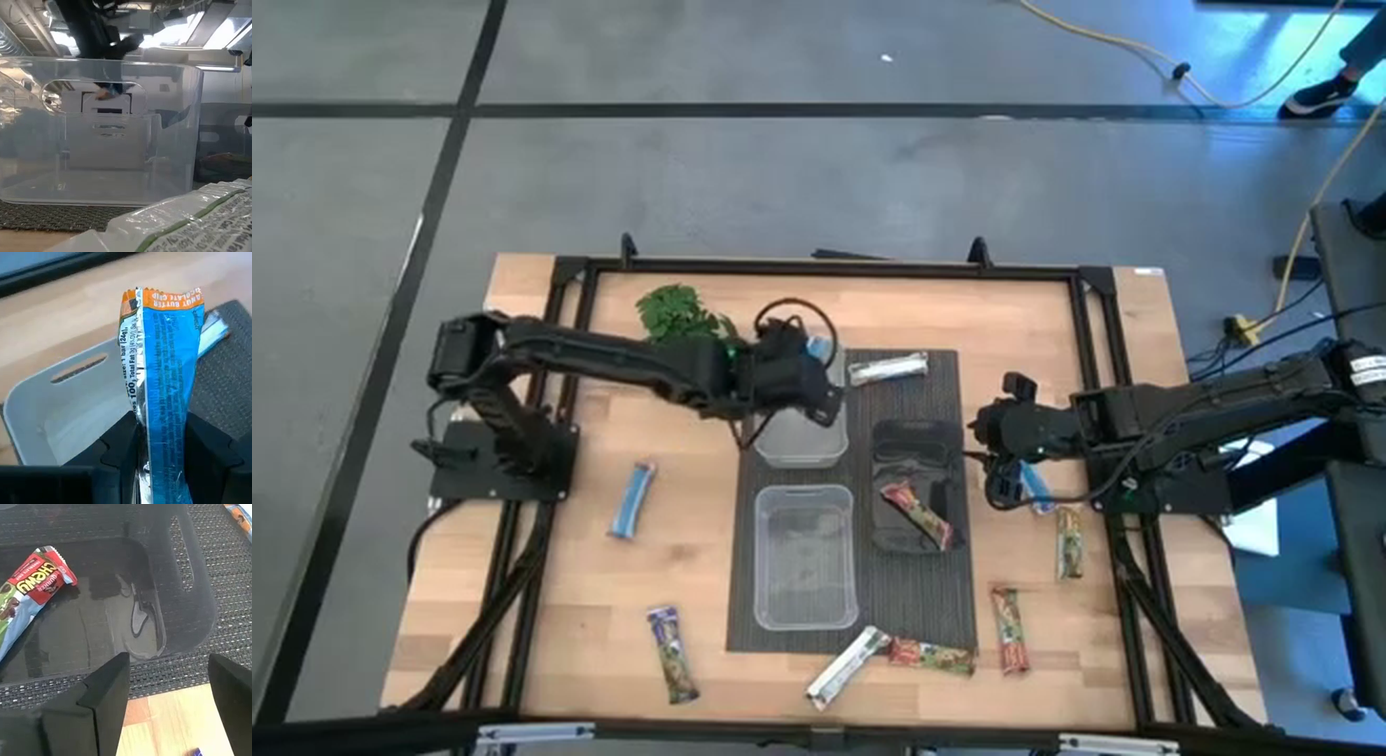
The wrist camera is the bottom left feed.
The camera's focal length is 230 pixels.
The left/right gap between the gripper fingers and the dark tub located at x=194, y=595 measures 0.03 meters right.
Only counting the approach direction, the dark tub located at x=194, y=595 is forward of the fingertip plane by 0.11 meters.
